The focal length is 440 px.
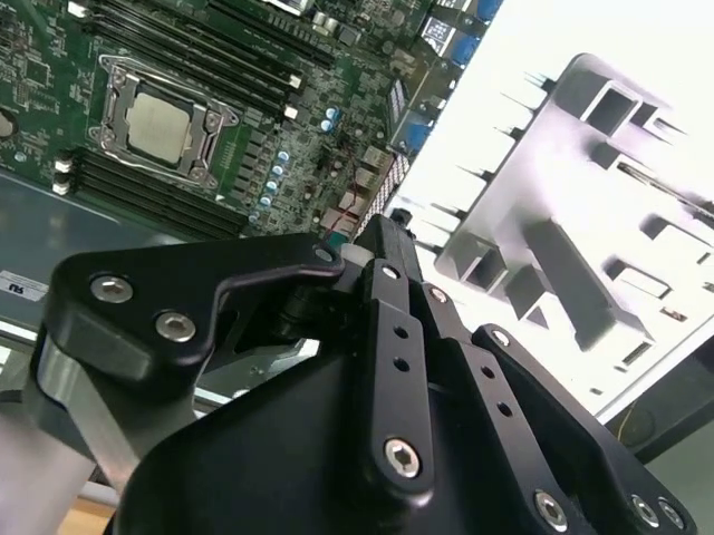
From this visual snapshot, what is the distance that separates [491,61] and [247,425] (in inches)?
6.07

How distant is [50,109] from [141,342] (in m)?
0.35

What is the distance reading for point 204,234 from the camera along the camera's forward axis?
380 millimetres

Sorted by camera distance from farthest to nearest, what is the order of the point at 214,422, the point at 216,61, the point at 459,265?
the point at 459,265, the point at 216,61, the point at 214,422

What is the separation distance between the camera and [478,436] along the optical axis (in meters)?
0.08

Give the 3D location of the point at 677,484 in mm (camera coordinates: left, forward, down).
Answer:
(-1298, 1760, 887)

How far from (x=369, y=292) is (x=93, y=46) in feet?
1.02

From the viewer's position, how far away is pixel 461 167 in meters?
0.36

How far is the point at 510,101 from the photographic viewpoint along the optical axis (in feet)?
1.09

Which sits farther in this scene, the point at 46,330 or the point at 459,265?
the point at 459,265

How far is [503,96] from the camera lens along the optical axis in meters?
0.33

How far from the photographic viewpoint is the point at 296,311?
111mm

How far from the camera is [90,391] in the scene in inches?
2.77

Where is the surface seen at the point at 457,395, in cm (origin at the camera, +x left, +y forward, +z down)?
(-2.2, 9.3, 2.8)

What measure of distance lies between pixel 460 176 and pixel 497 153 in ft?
0.11

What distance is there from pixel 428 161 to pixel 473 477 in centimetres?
13.6

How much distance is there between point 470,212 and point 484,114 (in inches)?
3.20

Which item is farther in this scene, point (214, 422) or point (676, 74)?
point (676, 74)

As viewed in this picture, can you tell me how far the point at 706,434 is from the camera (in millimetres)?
1687

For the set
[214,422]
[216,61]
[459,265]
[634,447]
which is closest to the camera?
[214,422]

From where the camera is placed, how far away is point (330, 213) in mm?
334

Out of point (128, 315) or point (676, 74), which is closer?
point (128, 315)

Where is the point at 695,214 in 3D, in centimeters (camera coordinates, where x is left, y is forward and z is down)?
(-28.4, 36.4, -4.1)
